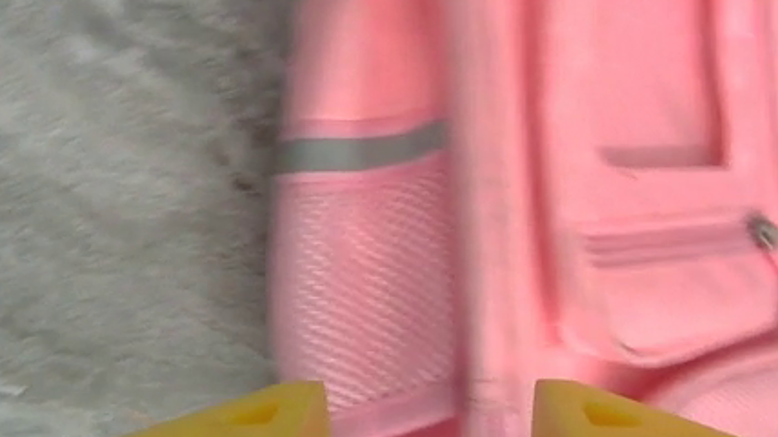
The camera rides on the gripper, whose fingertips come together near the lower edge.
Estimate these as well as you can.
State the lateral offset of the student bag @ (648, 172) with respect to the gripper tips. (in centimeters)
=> 7.2 cm right.
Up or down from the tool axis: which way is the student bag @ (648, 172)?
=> Down.
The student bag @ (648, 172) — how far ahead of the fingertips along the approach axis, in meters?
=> 0.140 m.
